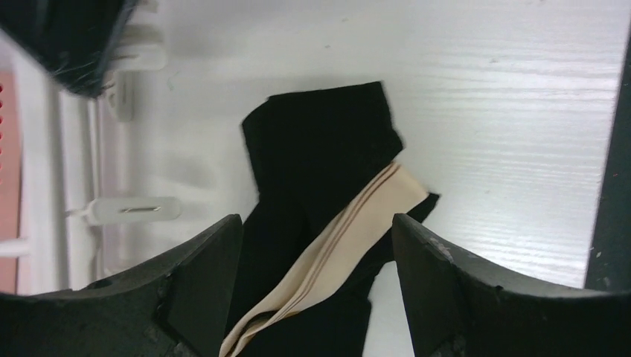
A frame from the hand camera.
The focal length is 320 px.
(1) How far back from the lens is the beige waistband at (364,220) (metres)?
Solution: Around 0.213m
(2) distance from camera to the underwear at (316,149) (metres)?
Solution: Around 0.217m
(3) Estimate how far the beige waistband at (364,220) lies from the underwear at (316,149) in the physical scene. (Unit: metres)
Solution: Around 0.057m
(4) Compute the depth of pixel (33,257) in camera coordinates. (Unit: metres)
Solution: Around 0.166m
